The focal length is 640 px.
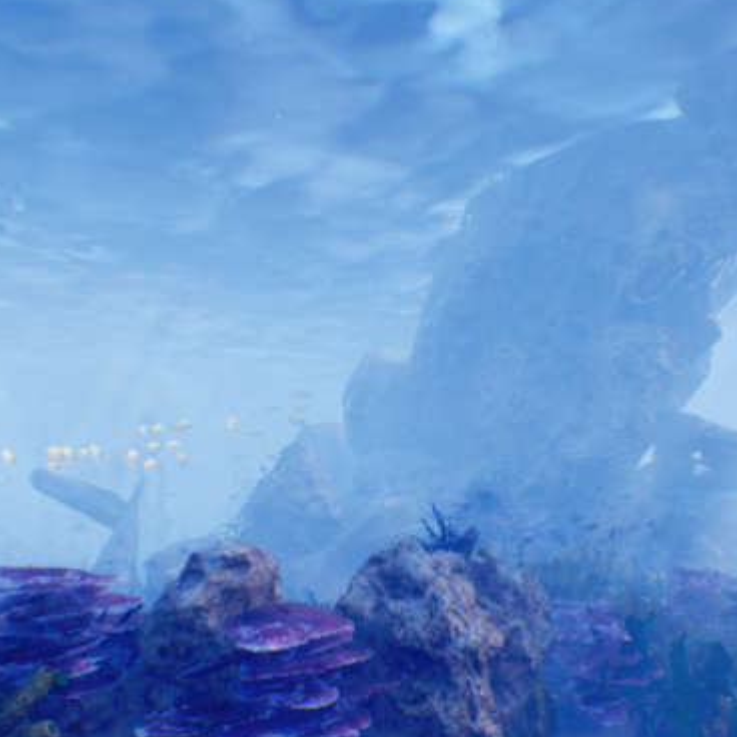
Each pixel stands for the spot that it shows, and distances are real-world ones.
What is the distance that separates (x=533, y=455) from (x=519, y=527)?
2788mm

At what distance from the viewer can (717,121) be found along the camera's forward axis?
50.5ft

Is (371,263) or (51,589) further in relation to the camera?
(371,263)

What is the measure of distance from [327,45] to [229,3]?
2026 millimetres

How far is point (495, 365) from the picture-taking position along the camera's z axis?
65.1 feet

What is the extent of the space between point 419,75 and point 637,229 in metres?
6.45

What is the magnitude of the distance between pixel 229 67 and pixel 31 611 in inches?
519

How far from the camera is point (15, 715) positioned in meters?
4.09

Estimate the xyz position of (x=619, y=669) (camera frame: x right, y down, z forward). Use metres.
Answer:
(2.67, 3.20, 6.20)

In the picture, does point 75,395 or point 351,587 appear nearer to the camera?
point 351,587

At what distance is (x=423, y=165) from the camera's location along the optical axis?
62.8ft

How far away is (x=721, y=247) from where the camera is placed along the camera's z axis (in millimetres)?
15884

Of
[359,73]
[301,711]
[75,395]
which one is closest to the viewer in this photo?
[301,711]

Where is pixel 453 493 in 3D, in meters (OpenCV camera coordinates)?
(2.48, 3.63, 17.79)

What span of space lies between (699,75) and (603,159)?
3.18 meters

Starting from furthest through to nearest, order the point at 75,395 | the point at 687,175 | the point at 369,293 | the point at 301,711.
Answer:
the point at 75,395 > the point at 369,293 > the point at 687,175 > the point at 301,711

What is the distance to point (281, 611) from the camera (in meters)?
4.83

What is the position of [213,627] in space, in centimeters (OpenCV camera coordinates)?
(-113, 194, 466)

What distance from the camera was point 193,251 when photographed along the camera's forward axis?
25869 millimetres

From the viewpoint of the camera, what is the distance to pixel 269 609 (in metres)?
4.86

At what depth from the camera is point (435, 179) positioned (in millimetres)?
19982

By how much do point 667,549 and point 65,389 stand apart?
42.3 meters

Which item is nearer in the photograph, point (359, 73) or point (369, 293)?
point (359, 73)
